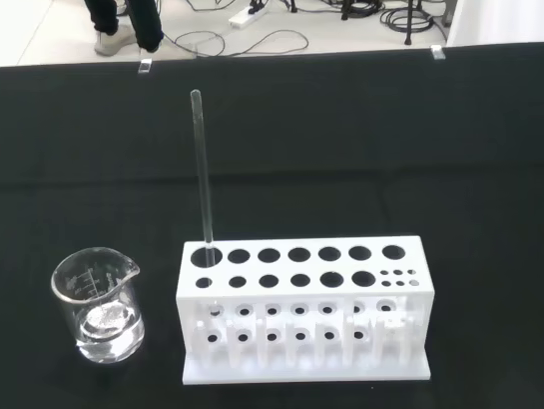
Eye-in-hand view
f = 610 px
### Tell me the distance between the rod at (202,178) and the rack at (302,308). Give it in mm. Leave out the unit.
155

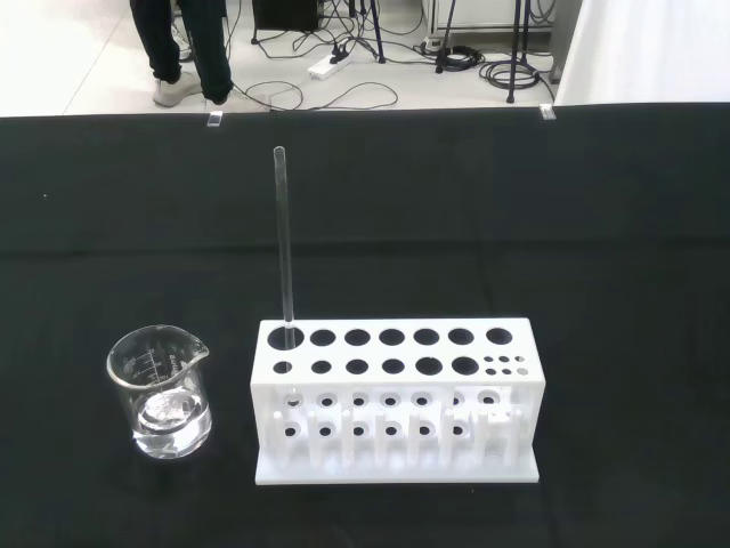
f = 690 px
### Tell me the distance between the pouring lip at (202,353) and point (267,30). Give it in mm. Leave out the unit.
2912

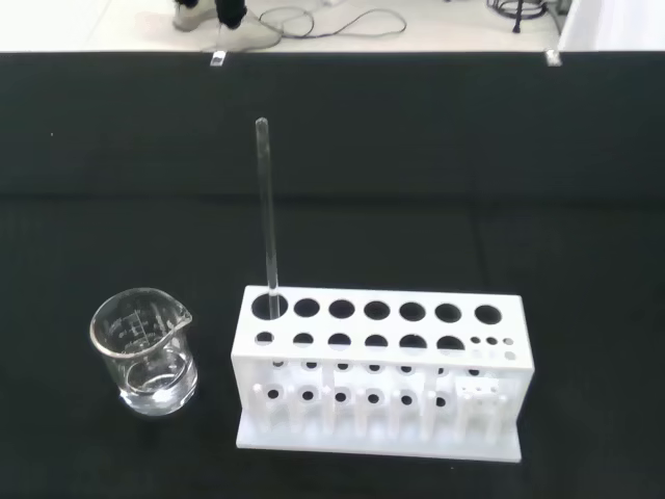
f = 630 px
### Tell me the distance between the rack at (378,370) and the rod at (266,212). Give it in mm. Leave out the unit.
153

